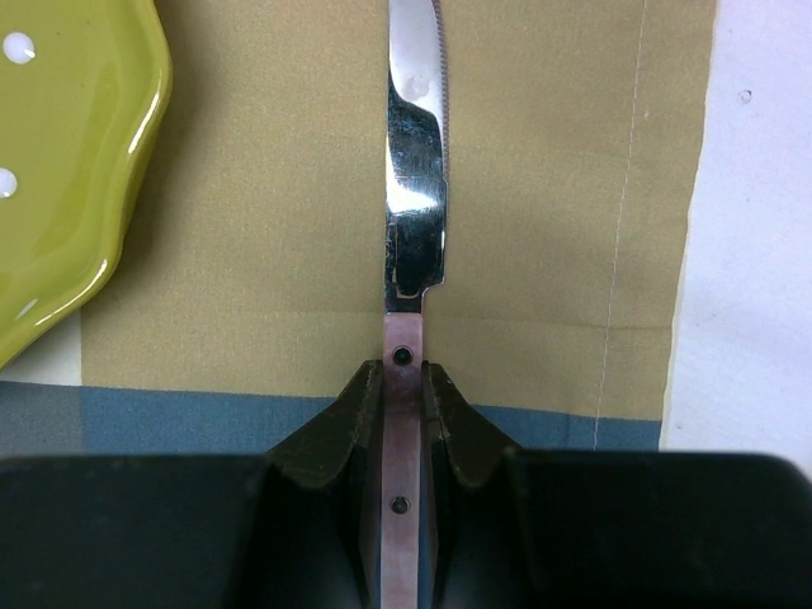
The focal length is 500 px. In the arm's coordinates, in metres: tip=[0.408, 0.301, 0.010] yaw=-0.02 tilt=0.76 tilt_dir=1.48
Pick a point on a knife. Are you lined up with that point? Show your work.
Knife: pixel (416, 165)
Spot straight below the gripper: (401, 372)
Gap right in the picture ~ 0.005 m
Gap up in the picture ~ 0.060 m
Picture right, in the arm's axes = (cos(yaw), sin(yaw)) = (cos(-0.02), sin(-0.02)) = (1.000, -0.020)
Picture up, in the arm's axes = (-sin(yaw), cos(yaw)) = (0.020, 1.000)
Move = gap right * picture right + gap up * picture up = 0.005 * (1.000, -0.020) + 0.060 * (0.020, 1.000) = (0.006, 0.060) m
Target = tip + move = (0.408, 0.301) + (0.006, 0.060) = (0.414, 0.361) m
Length of the move = sqrt(0.006**2 + 0.060**2) = 0.060 m
Lined up (within 0.02 m)? 0.060 >= 0.02, so no
